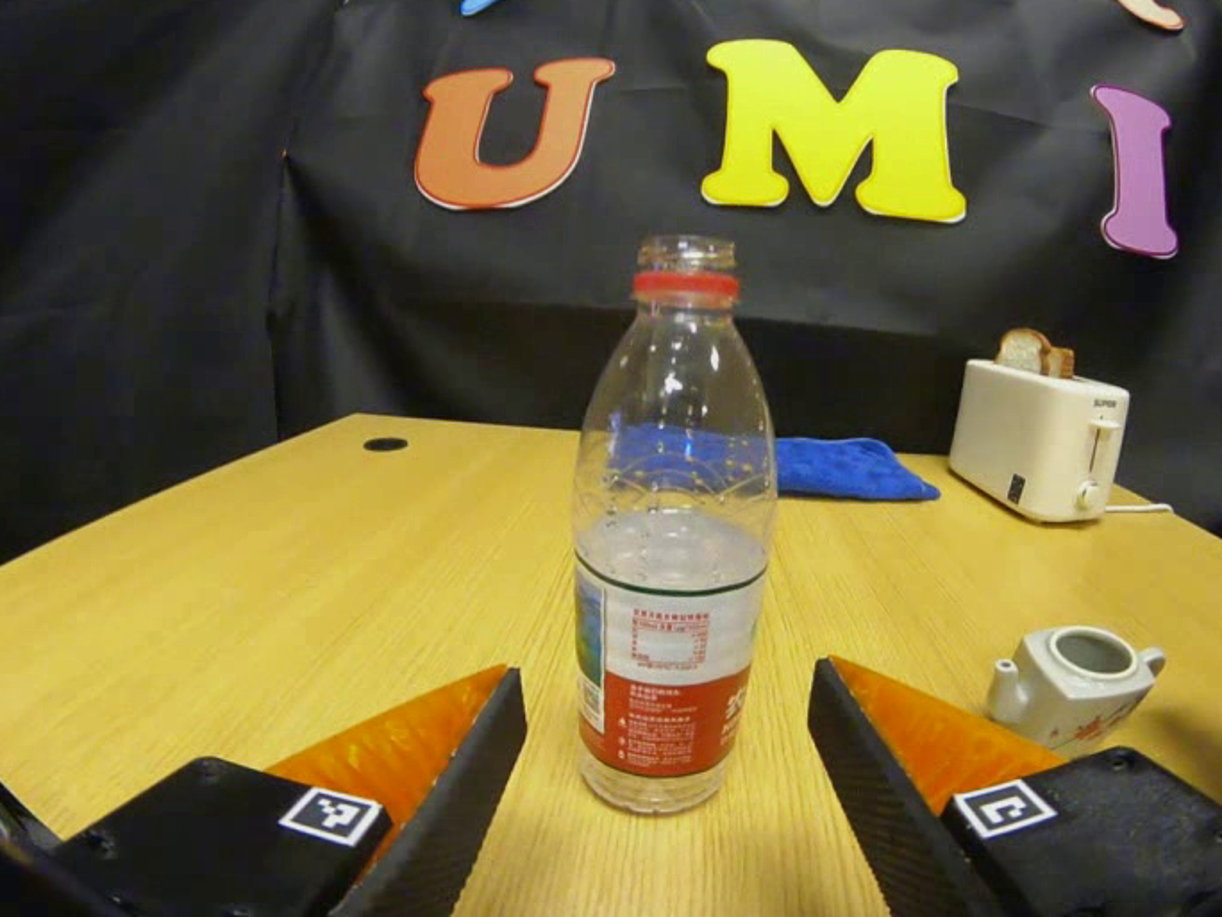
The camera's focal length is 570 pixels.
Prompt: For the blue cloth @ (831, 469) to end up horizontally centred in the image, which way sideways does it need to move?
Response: left

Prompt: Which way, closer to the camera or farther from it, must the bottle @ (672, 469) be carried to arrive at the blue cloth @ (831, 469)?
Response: farther

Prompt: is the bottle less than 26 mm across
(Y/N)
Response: N

